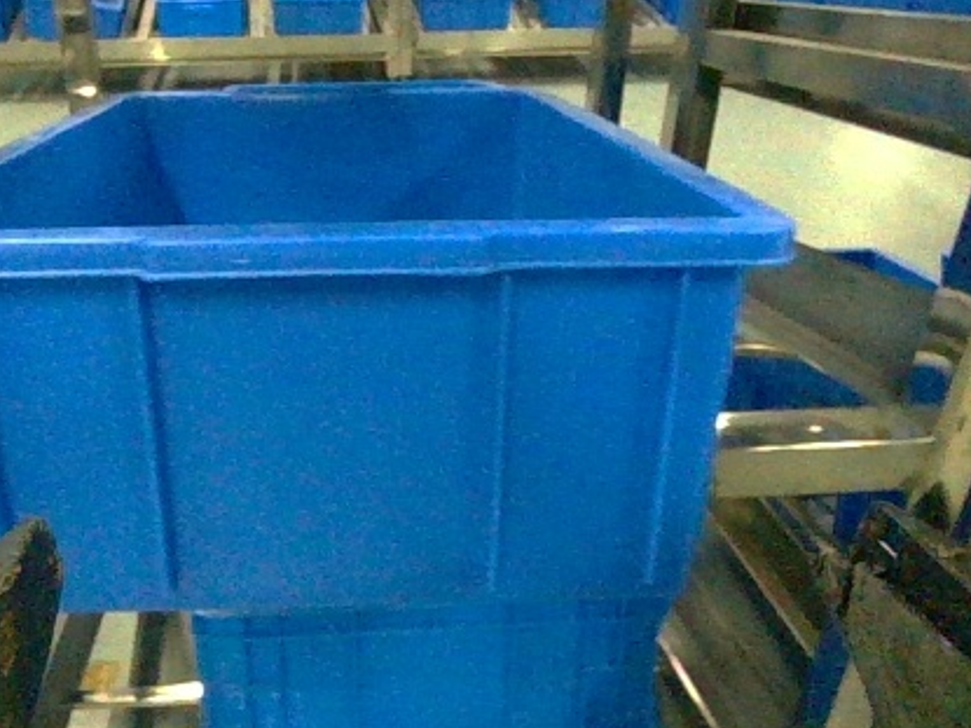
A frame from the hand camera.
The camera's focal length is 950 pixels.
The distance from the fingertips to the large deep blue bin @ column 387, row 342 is 9.9 inches.
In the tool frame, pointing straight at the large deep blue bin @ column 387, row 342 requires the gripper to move down.
